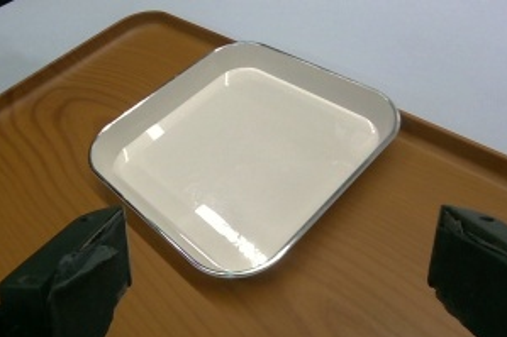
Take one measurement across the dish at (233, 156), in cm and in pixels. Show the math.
True span ≈ 14.9 cm
Edges: (158, 229), (312, 66)
Apparent span = √((312 − 158)² + (229 − 66)²) = 224 px
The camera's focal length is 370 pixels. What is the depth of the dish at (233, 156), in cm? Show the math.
Distance = focal length × true span / apparent span = 370 × 14.9 / 224 = 24.6 cm
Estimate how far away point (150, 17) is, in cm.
34.4
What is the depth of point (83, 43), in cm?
32.9
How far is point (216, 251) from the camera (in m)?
0.198
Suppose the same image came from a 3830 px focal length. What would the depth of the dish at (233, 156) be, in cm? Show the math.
Distance = focal length × true span / apparent span = 3830 × 14.9 / 224 = 254.8 cm
